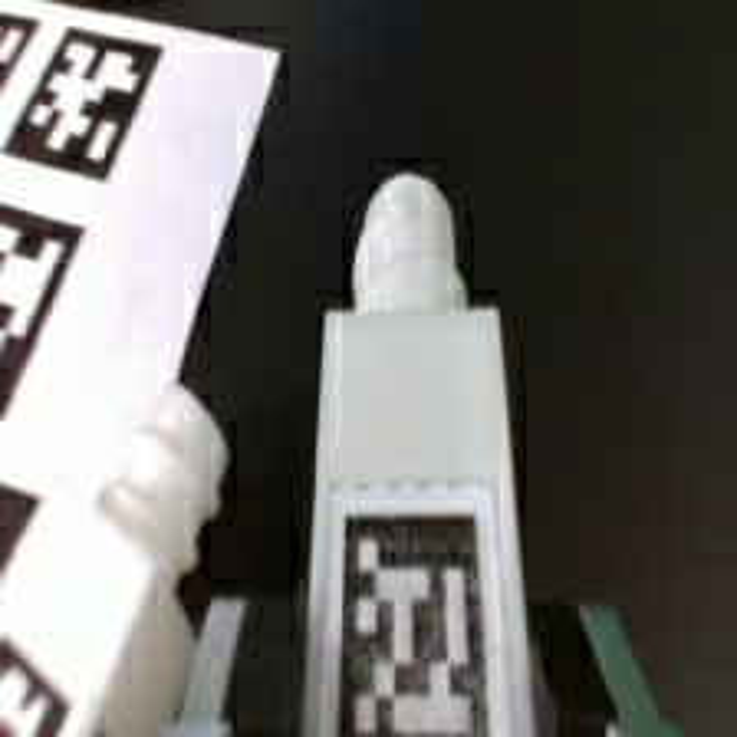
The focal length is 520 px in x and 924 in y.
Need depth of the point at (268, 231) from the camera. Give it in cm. 18.3 centimetres.
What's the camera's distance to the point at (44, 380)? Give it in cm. 16.2 centimetres.
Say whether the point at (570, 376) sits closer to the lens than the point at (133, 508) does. Nope.
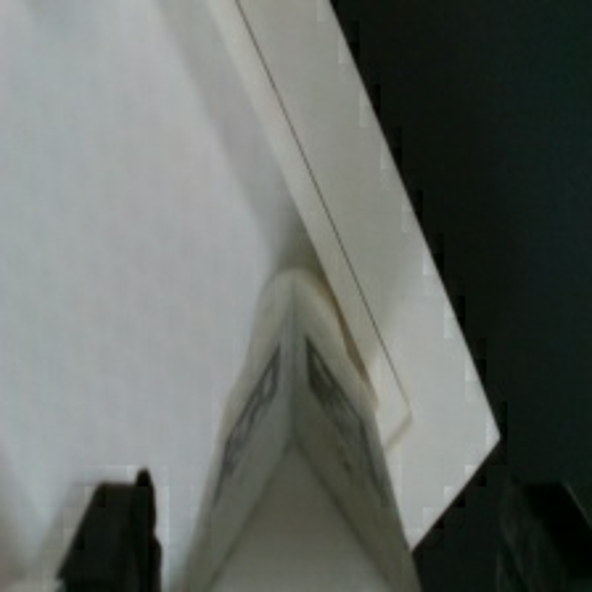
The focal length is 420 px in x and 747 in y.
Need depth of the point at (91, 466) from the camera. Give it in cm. 16.1 centimetres.
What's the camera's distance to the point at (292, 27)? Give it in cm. 11.7 centimetres.
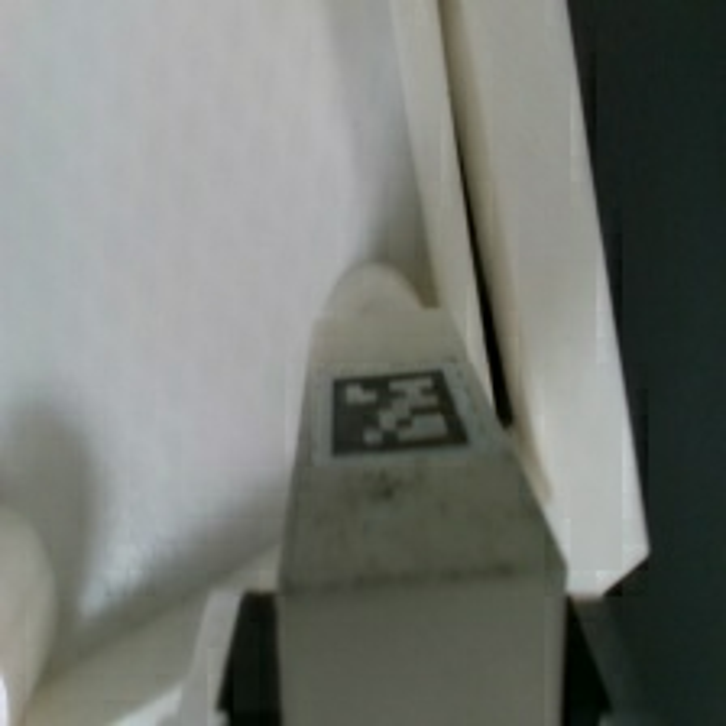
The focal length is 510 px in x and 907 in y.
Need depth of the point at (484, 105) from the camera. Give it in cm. 10.7 centimetres.
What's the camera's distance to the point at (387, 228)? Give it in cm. 13.6 centimetres.
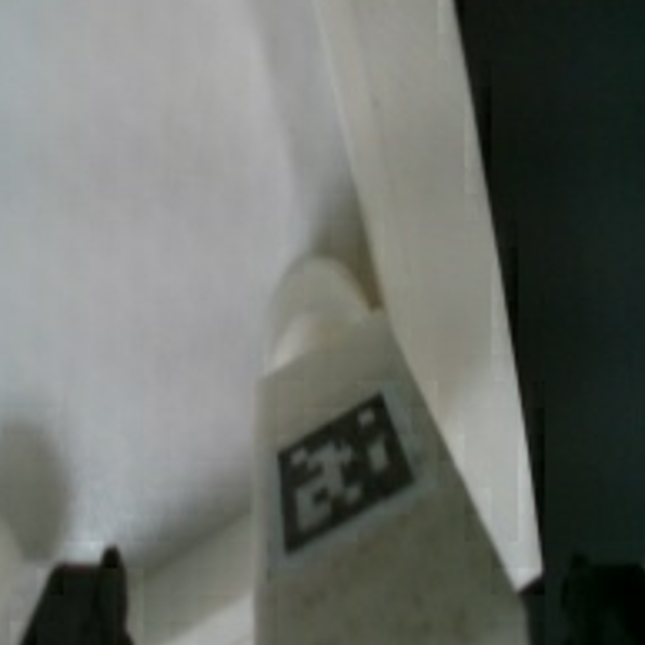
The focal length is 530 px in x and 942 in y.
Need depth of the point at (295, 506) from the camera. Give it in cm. 8.4 centimetres.
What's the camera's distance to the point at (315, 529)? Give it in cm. 7.9 centimetres.
